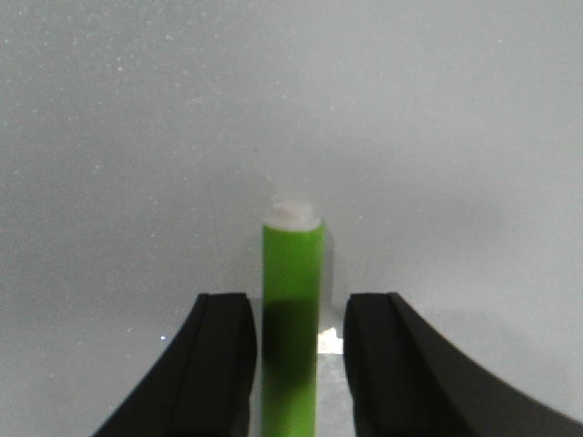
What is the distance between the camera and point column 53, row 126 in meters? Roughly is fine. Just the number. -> 0.12
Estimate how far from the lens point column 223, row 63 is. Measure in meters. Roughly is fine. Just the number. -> 0.12
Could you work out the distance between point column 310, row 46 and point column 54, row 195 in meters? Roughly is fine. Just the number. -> 0.08
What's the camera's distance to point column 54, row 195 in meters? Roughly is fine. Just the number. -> 0.12
